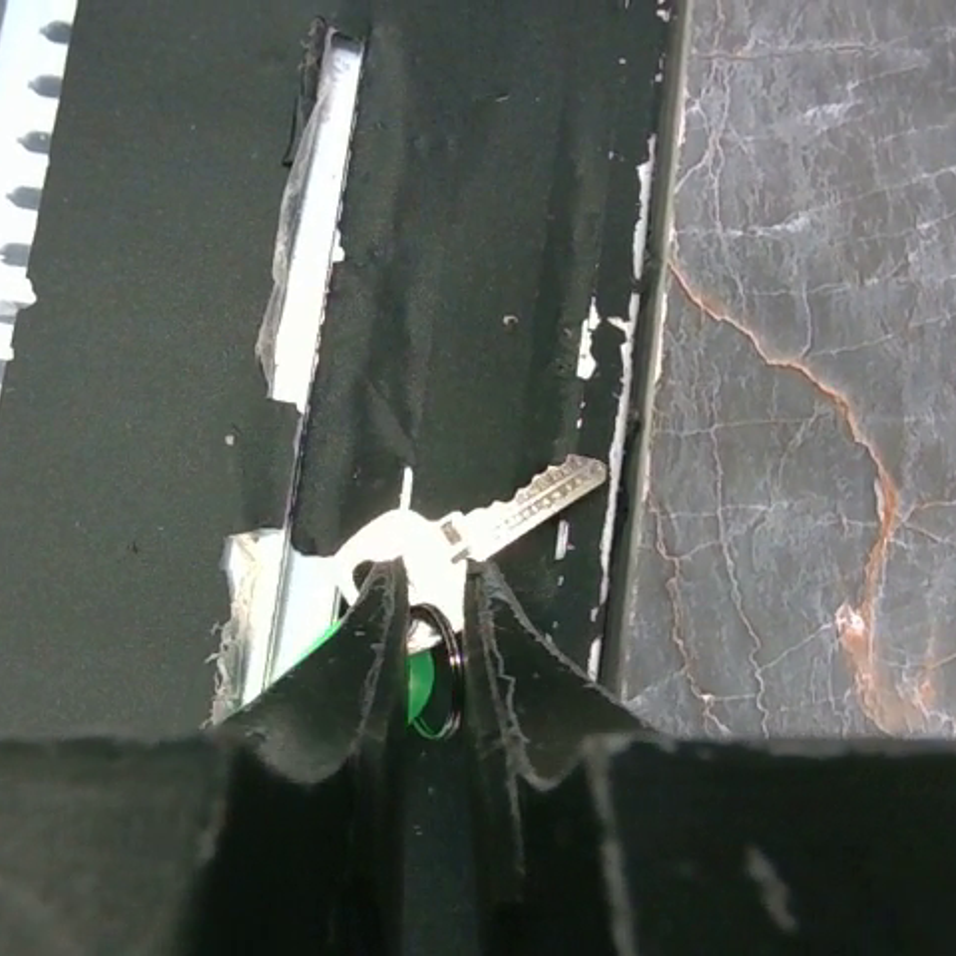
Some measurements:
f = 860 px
Operator: How far is the key from the end effector fingertips?
Robot: 0.4 inches
